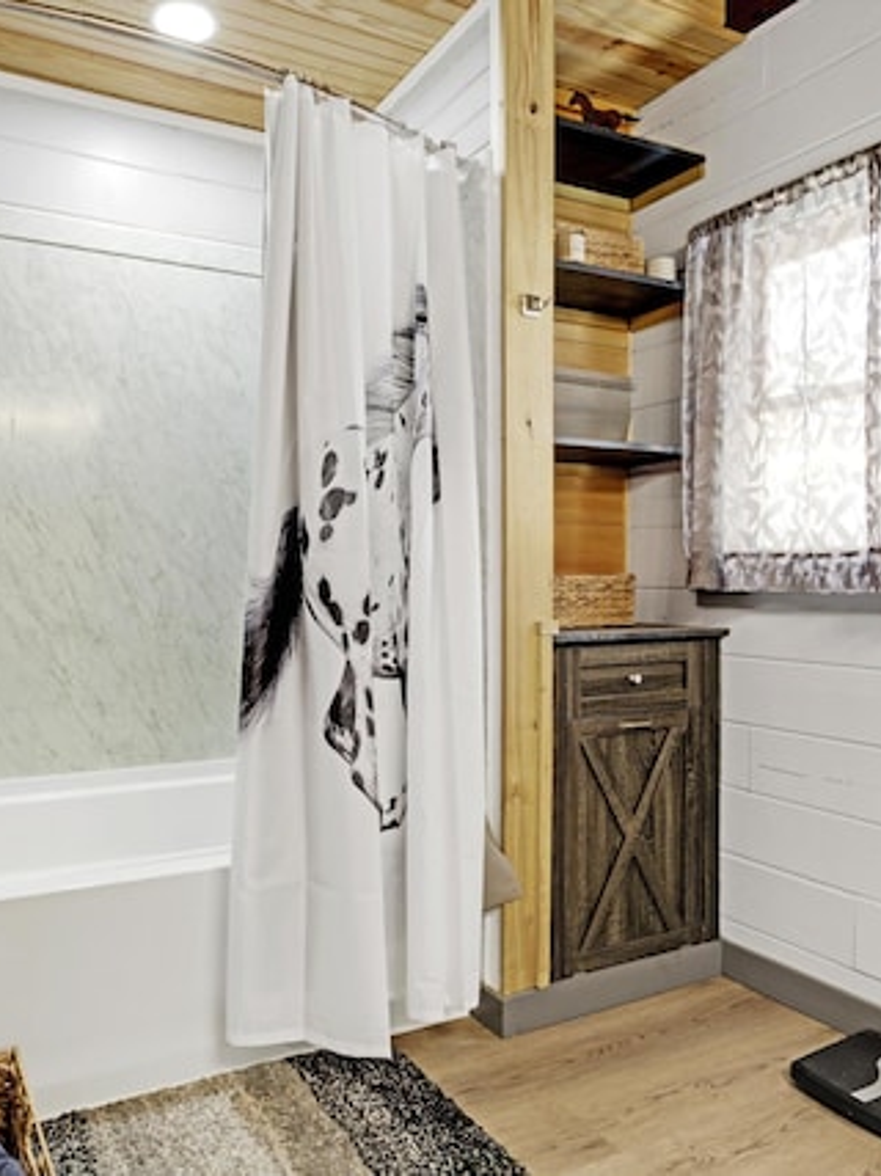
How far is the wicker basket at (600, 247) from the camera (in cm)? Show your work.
Edges: (556, 239), (644, 255)
Actual span ~ 26.1 cm
Span in pixels = sqrt((644 - 556)**2 + (255 - 239)**2) = 89 px
Focal length ~ 920 px
Distance from the camera = focal length * actual span / span in pixels = 920 * 26.1 / 89 = 269.8 cm
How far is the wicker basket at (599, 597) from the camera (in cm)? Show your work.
Edges: (552, 602), (636, 600)
Actual span ~ 23.6 cm
Span in pixels = sqrt((636 - 552)**2 + (602 - 600)**2) = 84 px
Distance from the camera = focal length * actual span / span in pixels = 920 * 23.6 / 84 = 258.5 cm
